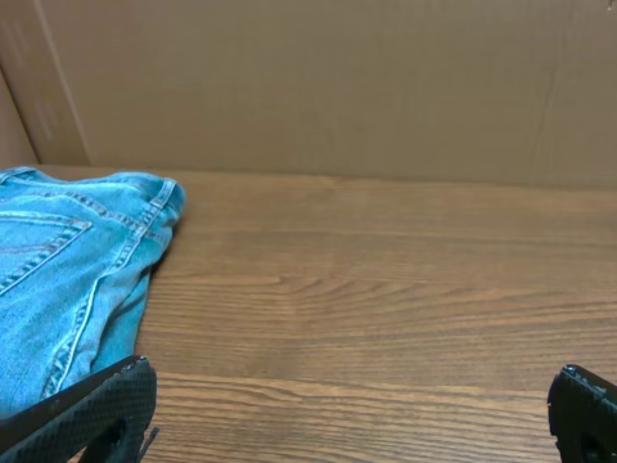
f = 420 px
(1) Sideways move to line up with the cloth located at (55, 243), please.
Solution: left by 24.6 cm
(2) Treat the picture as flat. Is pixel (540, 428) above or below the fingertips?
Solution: below
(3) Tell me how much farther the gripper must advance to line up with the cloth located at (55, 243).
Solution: 23.0 cm
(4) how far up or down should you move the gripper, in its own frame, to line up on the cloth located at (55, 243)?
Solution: down by 8.5 cm
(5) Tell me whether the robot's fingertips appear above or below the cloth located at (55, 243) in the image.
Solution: below
